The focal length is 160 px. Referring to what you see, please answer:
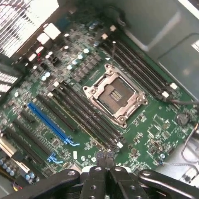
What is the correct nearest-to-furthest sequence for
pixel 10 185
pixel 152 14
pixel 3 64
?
pixel 152 14, pixel 3 64, pixel 10 185

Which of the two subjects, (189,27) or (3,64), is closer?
(189,27)

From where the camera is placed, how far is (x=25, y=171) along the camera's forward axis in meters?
0.27

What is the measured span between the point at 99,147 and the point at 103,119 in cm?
5.0

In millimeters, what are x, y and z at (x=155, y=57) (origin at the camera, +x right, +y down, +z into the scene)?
(96, -72, 283)

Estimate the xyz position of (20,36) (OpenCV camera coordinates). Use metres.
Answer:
(-0.116, -0.092, 0.238)

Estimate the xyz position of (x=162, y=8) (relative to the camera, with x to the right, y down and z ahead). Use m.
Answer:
(0.074, -0.105, 0.191)

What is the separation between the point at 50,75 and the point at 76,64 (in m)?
0.05

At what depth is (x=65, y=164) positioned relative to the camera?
11.19 inches

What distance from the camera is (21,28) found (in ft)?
0.74

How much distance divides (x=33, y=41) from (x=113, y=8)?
0.461 feet

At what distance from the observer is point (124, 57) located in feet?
0.95

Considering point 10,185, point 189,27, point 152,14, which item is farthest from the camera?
point 10,185

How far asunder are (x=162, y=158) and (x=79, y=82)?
0.655 feet

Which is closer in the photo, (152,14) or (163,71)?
(152,14)

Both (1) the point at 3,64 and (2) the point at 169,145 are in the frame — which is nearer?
(1) the point at 3,64

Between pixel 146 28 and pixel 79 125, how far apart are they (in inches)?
7.52

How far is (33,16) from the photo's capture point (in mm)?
229

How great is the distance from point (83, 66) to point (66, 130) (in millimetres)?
118

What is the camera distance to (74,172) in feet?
0.33

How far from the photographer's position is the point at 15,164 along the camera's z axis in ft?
0.94

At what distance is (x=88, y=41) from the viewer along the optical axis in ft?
0.97

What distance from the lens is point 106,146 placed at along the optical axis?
0.925ft
